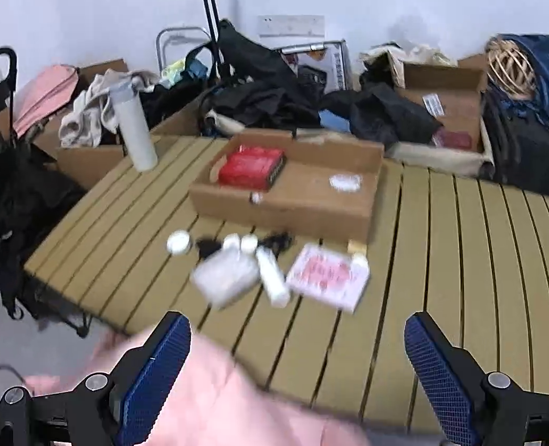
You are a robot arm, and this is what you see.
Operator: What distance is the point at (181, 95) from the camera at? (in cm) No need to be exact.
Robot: around 93 centimetres
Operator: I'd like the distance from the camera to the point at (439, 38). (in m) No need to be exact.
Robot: around 0.82 metres
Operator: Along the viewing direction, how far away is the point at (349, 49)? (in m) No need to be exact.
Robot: around 0.98 metres
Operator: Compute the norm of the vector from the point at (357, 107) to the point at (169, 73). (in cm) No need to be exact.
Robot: around 65 centimetres
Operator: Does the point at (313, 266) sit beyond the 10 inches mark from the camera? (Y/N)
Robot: Y
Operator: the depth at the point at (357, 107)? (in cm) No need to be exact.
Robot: around 67 centimetres
